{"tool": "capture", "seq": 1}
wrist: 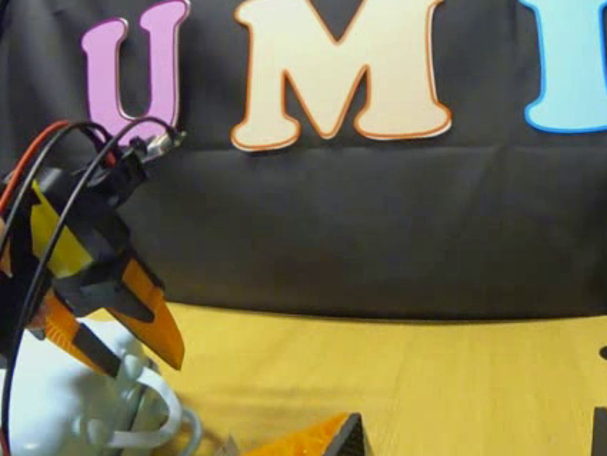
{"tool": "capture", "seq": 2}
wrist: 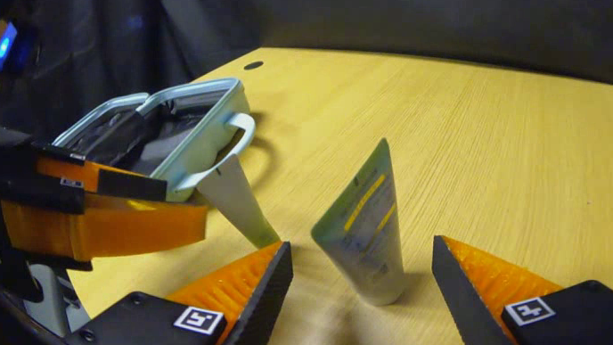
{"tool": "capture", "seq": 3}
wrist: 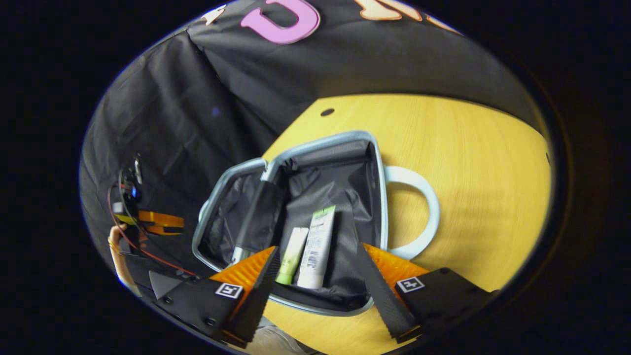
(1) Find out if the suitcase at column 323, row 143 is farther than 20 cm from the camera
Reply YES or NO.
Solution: YES.
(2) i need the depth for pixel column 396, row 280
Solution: Approx. 7.1 cm.
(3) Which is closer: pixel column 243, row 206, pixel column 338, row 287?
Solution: Pixel column 338, row 287.
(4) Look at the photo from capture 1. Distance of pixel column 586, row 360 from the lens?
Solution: Approx. 50.7 cm.
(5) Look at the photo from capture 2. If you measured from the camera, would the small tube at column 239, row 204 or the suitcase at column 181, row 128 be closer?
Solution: The small tube.
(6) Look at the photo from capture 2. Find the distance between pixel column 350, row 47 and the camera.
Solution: Approx. 56.8 cm.
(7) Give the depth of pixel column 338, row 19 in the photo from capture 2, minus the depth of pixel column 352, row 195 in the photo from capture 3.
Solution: 27.4 cm.
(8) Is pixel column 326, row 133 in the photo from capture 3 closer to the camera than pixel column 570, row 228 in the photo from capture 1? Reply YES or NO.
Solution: YES.
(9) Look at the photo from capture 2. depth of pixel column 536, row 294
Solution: Approx. 7.3 cm.
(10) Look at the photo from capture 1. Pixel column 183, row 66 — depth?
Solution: Approx. 78.2 cm.
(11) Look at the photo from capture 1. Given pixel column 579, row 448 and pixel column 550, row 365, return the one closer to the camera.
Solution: Pixel column 579, row 448.
